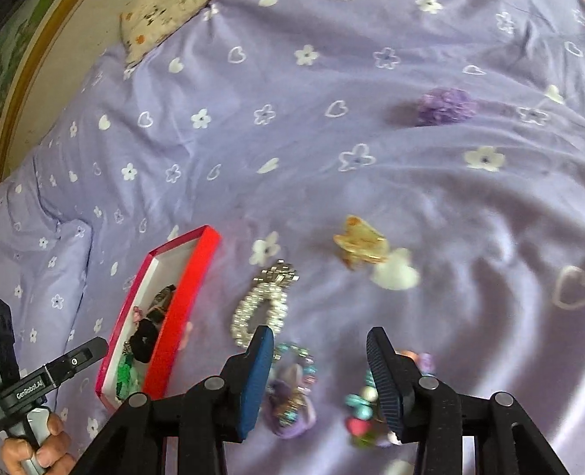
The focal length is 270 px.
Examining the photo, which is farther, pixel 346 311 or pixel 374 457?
pixel 346 311

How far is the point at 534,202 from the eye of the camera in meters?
0.137

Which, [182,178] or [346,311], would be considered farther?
[182,178]

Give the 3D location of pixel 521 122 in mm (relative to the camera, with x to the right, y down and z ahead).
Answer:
(258, -145, 201)

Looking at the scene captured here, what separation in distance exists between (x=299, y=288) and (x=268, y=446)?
0.133 metres

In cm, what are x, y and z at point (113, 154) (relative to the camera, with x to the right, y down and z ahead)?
(-45.2, -21.8, 54.0)

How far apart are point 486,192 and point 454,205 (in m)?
0.031

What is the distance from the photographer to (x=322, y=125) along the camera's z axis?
0.384 meters

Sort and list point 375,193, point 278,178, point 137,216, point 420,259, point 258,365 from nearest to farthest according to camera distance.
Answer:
point 258,365 < point 420,259 < point 375,193 < point 278,178 < point 137,216

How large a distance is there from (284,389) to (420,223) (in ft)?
0.542

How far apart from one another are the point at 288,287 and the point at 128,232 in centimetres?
56.4

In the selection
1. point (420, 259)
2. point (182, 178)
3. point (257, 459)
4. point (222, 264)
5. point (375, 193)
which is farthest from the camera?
point (182, 178)

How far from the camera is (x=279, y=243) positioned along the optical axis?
0.279 meters

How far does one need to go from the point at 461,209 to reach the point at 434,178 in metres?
0.045

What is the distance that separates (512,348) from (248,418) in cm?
13.9

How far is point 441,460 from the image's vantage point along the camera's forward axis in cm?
3.7

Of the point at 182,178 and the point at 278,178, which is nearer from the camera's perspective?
the point at 278,178

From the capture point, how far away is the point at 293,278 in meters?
0.236

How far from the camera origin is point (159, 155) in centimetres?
54.0

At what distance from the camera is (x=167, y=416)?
63 millimetres

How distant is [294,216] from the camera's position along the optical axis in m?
0.289

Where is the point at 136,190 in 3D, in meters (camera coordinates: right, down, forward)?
(-0.389, -0.125, 0.575)

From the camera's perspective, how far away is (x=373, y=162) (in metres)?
0.273
